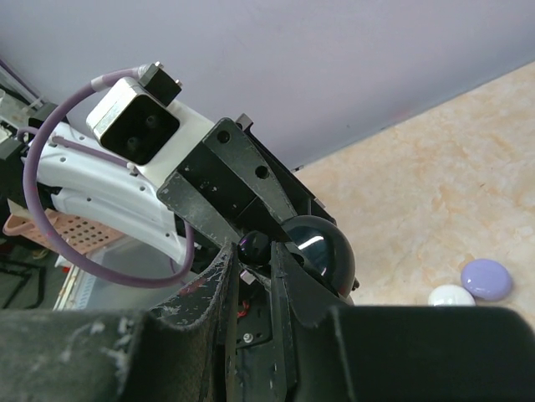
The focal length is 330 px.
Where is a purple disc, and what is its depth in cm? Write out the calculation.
Location: (486, 278)
Opposite edges: (486, 260), (486, 299)
Size in pixels = 299 - 260 = 39 px
Real size: about 4.6 cm
Depth = focal length * real size / size in pixels = 330 * 4.6 / 39 = 38.9 cm
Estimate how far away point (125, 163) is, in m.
0.361
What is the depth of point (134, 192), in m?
0.360
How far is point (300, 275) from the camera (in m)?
0.102
